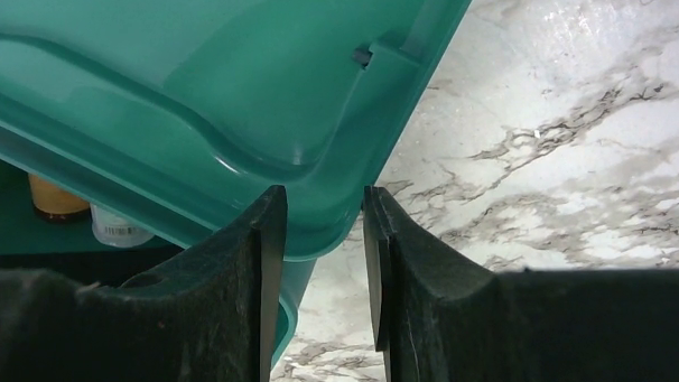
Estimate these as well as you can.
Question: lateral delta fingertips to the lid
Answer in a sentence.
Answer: Lining my fingers up with the lid takes a sideways move of 0.043 m to the left.

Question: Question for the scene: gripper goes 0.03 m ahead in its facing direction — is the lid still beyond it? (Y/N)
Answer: Y

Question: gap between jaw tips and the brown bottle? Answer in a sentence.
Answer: The distance from the fingertips to the brown bottle is 0.244 m.

